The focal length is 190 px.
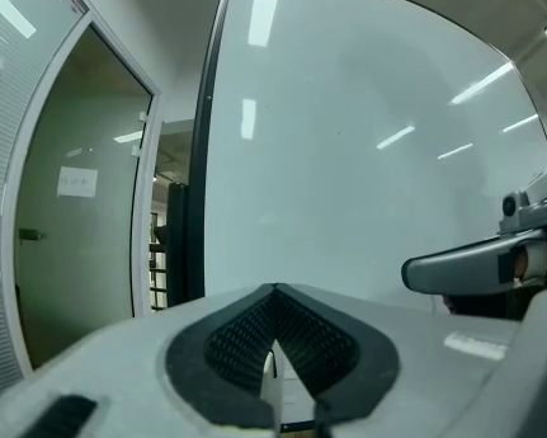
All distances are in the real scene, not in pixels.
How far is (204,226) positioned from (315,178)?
0.440ft

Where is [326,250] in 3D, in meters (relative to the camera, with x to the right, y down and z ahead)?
(0.059, 0.036, 0.209)

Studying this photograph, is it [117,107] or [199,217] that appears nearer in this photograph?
[199,217]

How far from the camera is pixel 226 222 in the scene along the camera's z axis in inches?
7.96

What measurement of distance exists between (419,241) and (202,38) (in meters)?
2.209

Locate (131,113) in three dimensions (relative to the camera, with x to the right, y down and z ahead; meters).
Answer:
(-1.145, -0.819, 1.168)

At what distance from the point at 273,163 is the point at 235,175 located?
0.149 feet

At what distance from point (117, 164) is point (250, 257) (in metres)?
1.538

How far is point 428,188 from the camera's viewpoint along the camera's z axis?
0.733 ft

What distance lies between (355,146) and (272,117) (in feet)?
0.364

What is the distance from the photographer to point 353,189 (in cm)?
21.5

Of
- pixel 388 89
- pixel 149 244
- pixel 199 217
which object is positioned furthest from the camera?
pixel 149 244

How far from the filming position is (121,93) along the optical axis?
40.11 inches

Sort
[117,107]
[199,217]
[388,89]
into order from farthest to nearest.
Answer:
[117,107] > [388,89] > [199,217]

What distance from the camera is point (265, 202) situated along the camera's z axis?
0.679 feet

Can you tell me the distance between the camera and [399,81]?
9.10 inches

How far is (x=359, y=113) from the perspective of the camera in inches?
8.72

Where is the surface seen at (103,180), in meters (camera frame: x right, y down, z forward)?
(-1.191, -0.235, 1.049)

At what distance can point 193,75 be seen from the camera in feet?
4.895

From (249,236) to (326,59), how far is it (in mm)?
279

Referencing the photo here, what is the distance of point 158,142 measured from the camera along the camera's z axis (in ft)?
4.818

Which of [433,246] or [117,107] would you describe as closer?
[433,246]

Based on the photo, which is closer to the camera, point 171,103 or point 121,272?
point 121,272
